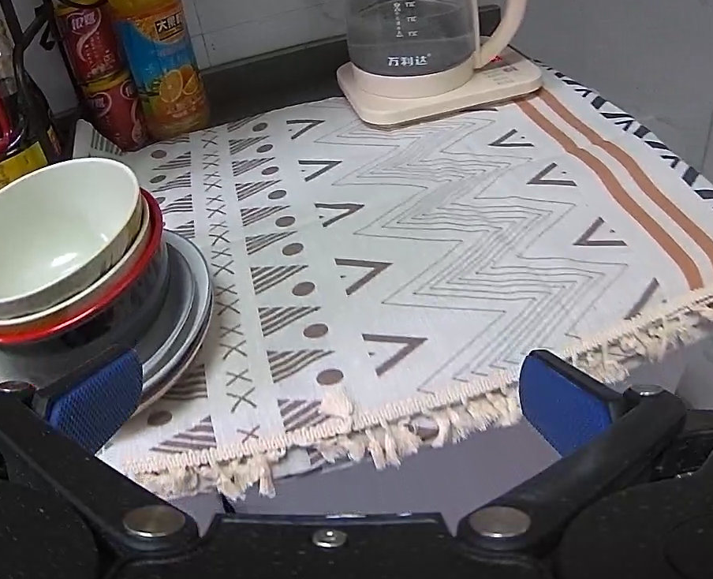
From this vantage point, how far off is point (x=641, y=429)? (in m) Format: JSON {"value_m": 0.080}
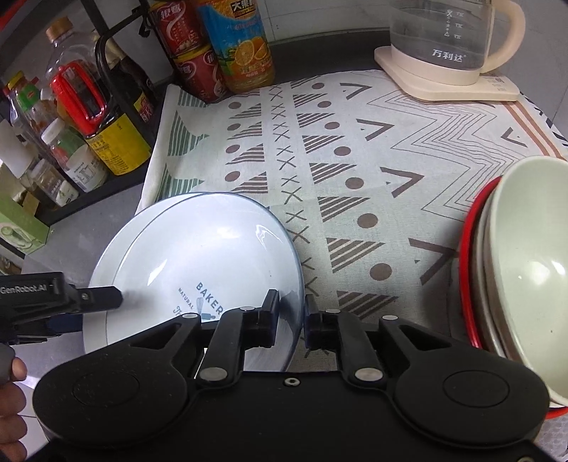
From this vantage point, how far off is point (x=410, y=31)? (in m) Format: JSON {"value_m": 0.230}
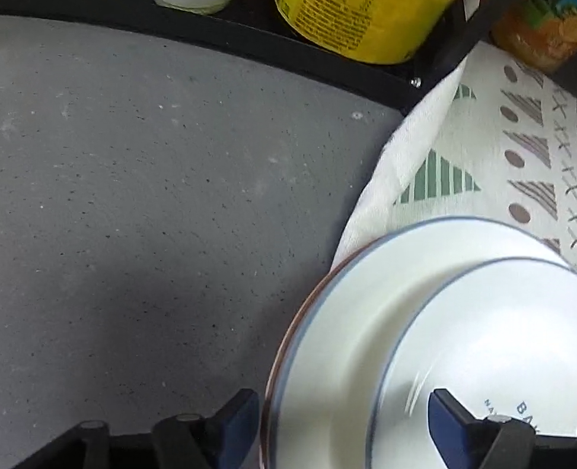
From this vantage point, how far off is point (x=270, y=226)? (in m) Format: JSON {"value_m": 0.209}
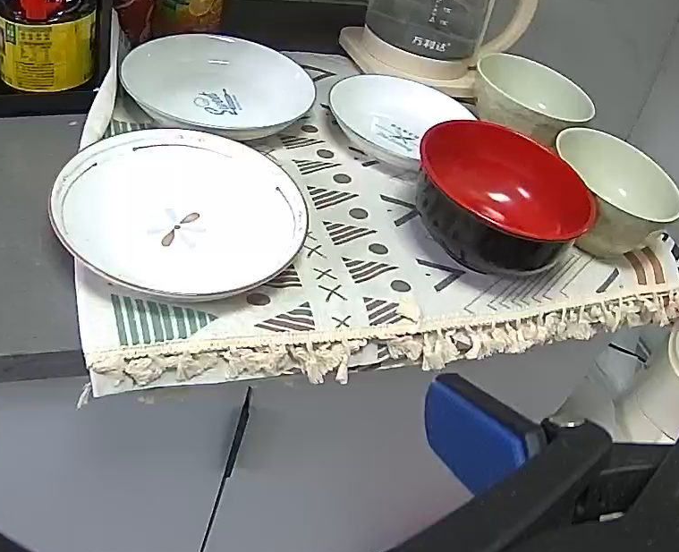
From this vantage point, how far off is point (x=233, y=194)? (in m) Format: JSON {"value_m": 0.538}
